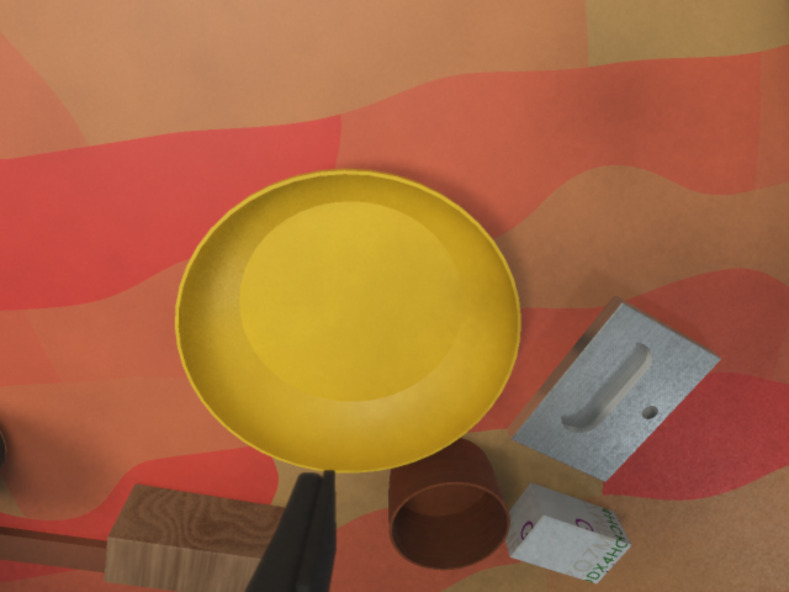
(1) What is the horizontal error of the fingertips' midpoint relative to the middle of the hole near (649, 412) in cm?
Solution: approximately 13.0 centimeters
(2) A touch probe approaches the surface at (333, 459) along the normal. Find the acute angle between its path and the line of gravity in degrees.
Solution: approximately 80 degrees
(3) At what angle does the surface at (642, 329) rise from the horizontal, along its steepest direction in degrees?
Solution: approximately 0 degrees
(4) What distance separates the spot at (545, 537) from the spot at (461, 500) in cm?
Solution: approximately 4.5 centimeters
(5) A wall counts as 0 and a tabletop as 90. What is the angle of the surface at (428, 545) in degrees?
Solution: approximately 2 degrees
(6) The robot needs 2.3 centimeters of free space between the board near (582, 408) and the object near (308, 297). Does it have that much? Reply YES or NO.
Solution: YES
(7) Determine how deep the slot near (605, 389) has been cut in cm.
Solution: approximately 0.5 centimeters
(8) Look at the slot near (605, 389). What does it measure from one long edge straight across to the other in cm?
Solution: approximately 2.1 centimeters
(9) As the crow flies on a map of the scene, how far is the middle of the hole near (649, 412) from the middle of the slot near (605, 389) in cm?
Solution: approximately 2.8 centimeters
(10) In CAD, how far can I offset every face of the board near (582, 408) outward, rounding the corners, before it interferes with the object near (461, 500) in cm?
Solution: approximately 1.6 centimeters
